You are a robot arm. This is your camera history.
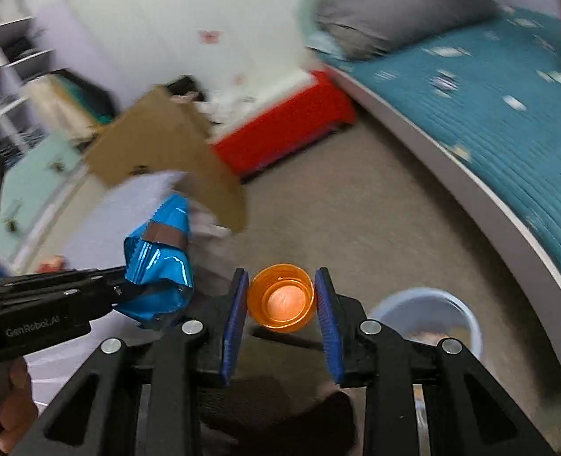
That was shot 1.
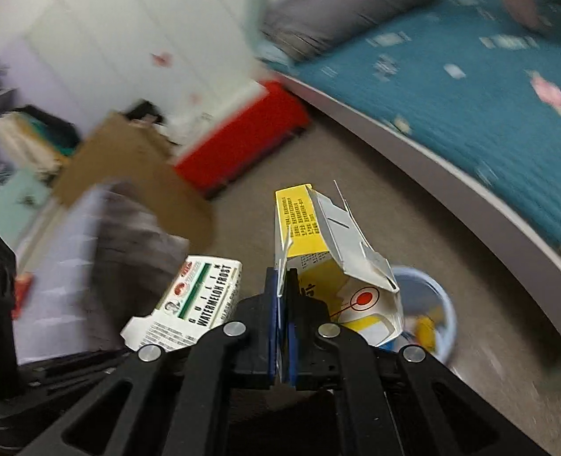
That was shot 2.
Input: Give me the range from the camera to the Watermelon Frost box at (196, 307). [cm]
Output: 15.0 centimetres
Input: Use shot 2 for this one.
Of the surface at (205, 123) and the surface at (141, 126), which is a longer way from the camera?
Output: the surface at (205, 123)
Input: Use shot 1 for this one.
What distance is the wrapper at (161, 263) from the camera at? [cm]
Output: 14.8 centimetres
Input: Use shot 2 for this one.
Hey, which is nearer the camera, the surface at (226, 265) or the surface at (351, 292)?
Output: the surface at (351, 292)
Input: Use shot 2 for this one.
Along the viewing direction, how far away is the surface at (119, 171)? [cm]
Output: 104.6 centimetres
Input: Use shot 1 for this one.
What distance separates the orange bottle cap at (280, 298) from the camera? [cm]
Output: 12.0 centimetres
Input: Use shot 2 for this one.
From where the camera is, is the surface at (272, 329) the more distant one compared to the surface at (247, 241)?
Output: nope
